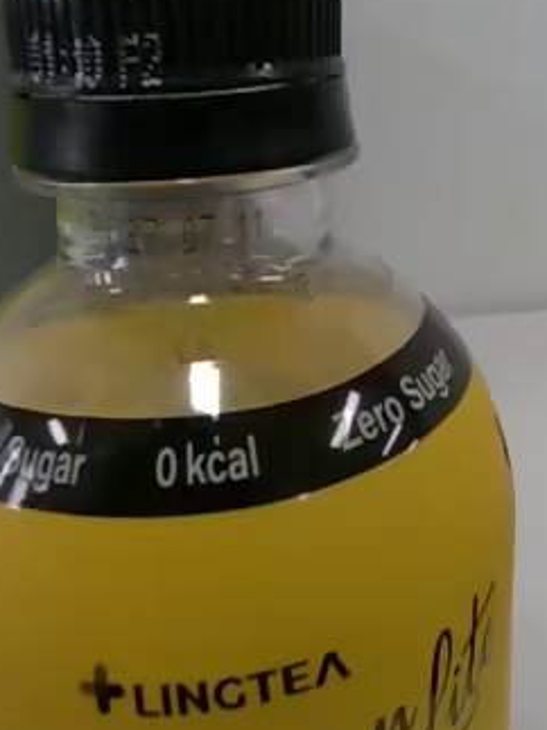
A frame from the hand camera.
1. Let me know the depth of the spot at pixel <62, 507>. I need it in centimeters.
Approx. 7.0 centimeters
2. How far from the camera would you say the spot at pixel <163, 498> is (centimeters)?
Approx. 6.9 centimeters
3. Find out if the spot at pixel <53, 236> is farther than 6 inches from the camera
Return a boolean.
True
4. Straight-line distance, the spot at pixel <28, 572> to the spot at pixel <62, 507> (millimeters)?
Approx. 6 millimeters
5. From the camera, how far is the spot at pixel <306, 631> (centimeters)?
Approx. 7.0 centimeters
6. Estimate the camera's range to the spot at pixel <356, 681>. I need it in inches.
Approx. 2.9 inches
